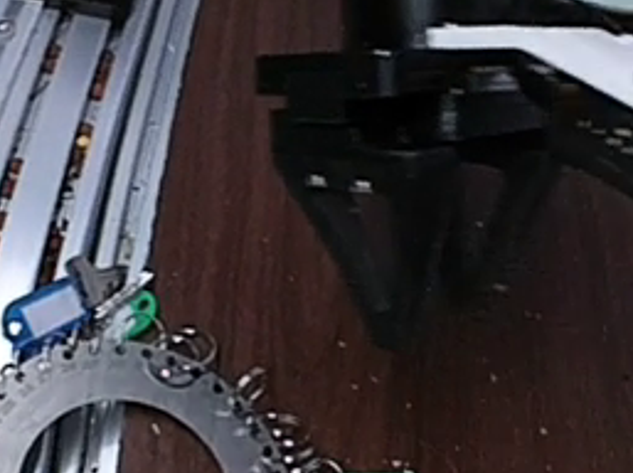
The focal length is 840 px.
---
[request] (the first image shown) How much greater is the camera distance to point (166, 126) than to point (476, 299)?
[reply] about 11.7 cm
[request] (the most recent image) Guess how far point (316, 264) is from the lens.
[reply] about 40.1 cm
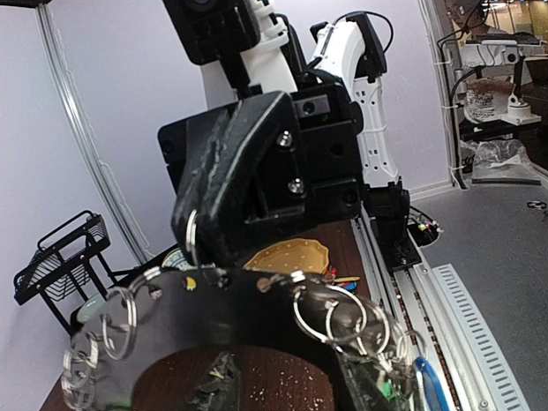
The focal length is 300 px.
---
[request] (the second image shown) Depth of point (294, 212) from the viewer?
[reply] about 12.3 cm
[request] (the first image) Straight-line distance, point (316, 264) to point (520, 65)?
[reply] about 19.1 cm
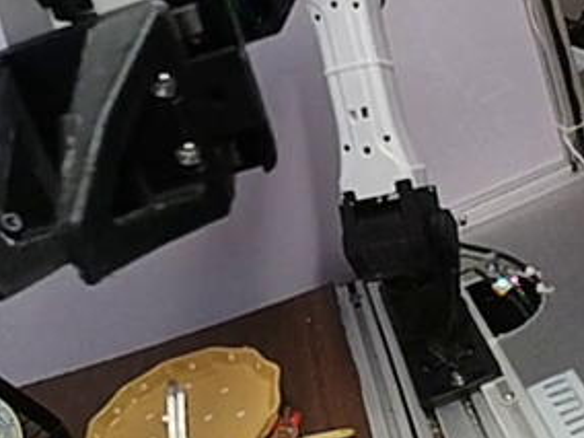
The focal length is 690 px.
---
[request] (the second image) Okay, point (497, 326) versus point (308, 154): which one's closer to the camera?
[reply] point (308, 154)
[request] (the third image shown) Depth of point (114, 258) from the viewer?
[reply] about 16.1 cm
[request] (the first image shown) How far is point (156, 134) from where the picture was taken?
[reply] about 41.9 cm
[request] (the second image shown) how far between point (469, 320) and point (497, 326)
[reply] about 4.5 cm
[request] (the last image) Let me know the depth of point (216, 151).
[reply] about 20.6 cm
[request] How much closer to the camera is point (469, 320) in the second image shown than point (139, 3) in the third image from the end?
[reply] 10.9 cm
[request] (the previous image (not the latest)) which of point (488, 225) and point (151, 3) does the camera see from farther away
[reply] point (151, 3)
